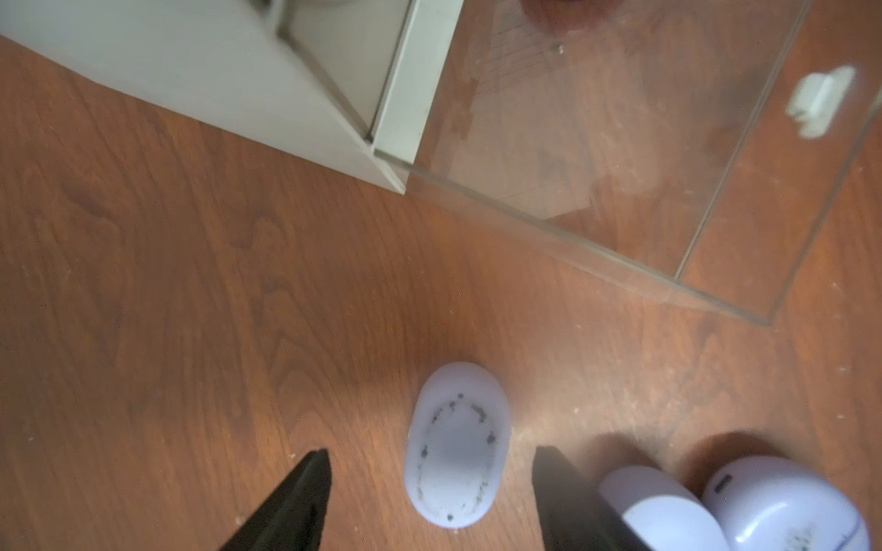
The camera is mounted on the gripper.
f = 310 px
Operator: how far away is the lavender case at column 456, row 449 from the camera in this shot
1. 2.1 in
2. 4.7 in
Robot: 2. 4.7 in
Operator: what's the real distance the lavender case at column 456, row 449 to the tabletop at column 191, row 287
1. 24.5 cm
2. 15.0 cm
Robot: 2. 15.0 cm
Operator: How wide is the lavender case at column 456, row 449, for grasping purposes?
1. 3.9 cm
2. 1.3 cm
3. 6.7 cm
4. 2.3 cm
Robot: 1. 3.9 cm
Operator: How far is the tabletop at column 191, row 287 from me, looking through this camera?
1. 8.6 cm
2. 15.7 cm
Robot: 2. 15.7 cm
